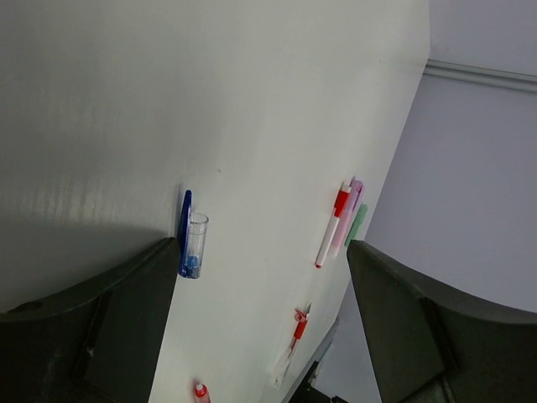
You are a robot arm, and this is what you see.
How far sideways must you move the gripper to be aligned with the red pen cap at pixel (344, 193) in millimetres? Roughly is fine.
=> Close to 93mm to the right.
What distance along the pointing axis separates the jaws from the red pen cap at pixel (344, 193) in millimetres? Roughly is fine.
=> That'd be 193mm.
